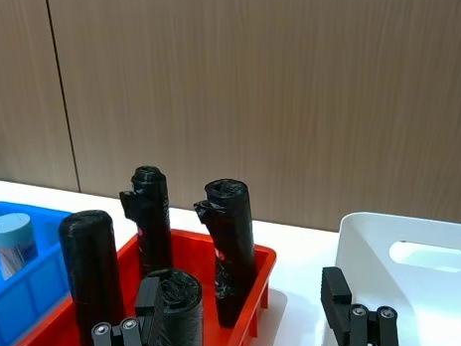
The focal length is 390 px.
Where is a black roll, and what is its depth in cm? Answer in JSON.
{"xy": [87, 240], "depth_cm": 32.8}
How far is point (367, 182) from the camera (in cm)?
58.6
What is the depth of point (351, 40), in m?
0.521
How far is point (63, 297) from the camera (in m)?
0.488
